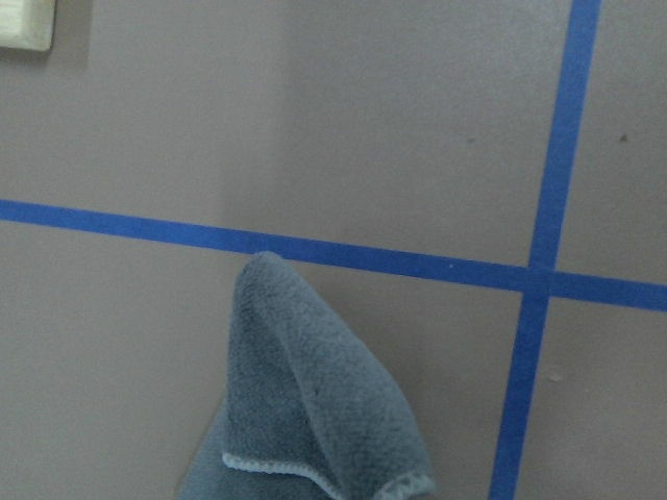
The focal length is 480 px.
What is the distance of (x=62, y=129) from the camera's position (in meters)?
0.227

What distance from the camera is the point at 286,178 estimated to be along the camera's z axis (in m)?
0.206

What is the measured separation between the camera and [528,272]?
0.188 metres

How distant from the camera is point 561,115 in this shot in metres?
0.181

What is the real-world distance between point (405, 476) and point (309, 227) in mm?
114

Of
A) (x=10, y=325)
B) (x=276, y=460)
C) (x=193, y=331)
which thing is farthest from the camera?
(x=10, y=325)

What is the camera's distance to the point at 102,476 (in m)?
0.239

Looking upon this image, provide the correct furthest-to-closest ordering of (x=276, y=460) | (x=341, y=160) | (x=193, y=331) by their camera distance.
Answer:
(x=193, y=331) → (x=341, y=160) → (x=276, y=460)

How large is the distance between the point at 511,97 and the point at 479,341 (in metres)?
0.096

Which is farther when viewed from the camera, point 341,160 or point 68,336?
point 68,336

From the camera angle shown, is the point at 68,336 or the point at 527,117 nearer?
the point at 527,117

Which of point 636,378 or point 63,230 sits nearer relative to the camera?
point 636,378

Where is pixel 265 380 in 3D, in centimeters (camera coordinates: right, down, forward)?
(-2.5, 4.8, 17.3)

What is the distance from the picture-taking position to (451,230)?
0.633ft

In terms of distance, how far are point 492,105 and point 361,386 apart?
0.119 metres

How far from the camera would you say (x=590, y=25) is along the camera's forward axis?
6.93 inches

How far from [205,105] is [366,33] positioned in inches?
2.95

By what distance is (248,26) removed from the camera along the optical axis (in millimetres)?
203

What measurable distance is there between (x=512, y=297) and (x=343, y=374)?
3.38 inches

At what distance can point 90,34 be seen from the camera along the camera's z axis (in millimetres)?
219

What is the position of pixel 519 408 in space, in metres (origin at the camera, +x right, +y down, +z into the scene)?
(0.074, 0.064, 0.193)

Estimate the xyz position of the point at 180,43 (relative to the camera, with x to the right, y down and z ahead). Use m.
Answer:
(-0.067, -0.090, 0.210)

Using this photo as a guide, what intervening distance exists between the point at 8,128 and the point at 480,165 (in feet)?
0.726
